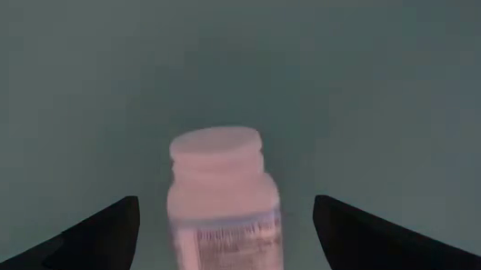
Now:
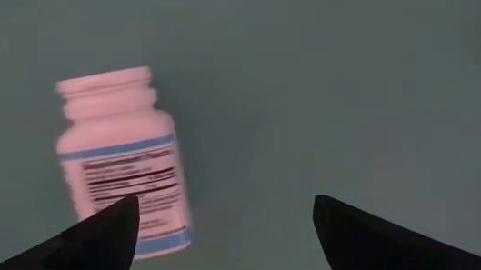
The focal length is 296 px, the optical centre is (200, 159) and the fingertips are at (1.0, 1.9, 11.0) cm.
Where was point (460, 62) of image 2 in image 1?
out of view
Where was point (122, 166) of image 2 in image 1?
[232, 234]
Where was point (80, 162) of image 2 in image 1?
[195, 229]
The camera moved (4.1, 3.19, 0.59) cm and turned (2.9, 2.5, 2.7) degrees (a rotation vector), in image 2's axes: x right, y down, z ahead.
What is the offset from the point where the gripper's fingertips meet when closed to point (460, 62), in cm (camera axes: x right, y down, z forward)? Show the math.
In image 1: out of view, so can't triangulate
Depth ≈ 15.7 cm
Right of the camera ≈ 14.0 cm
Down from the camera ≈ -5.2 cm
From the fingertips = (right, down, depth) − fingertips = (14.0, -5.2, 15.7) − (1.0, 1.9, 11.0) = (13.0, -7.1, 4.7) cm
Is that point where the fingertips would close? no
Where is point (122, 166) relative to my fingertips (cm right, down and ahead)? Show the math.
In image 1: (232, 234)
Lens distortion: small
Without the rotation = (232, 234) rotated by (-2.9, -2.5, -2.7) degrees = (223, 249)
Disparity in x = 223 − 122 = 101 px
Pixels from centre = 223 − 200 = 23 px
Depth = (focal length × move right − pixels from centre × move ahead) ÷ disparity = (296 × 4.1 − 23 × 0.59) ÷ 101 = (1213.6 − 13.57) ÷ 101 = 1200.03 ÷ 101 = 11.9 cm
Right of the camera = (x − centre x) × depth ÷ focal length = (122 − 200) × 11.9 ÷ 296 = -3.1 cm
Down from the camera = (y − centre y) × depth ÷ focal length = (166 − 159) × 11.9 ÷ 296 = 0.3 cm
From the fingertips = (right, down, depth) − fingertips = (-3.1, 0.3, 11.9) − (1.0, 1.9, 11.0) = (-4.1, -1.6, 0.9) cm
Is that point where the fingertips would close? maybe
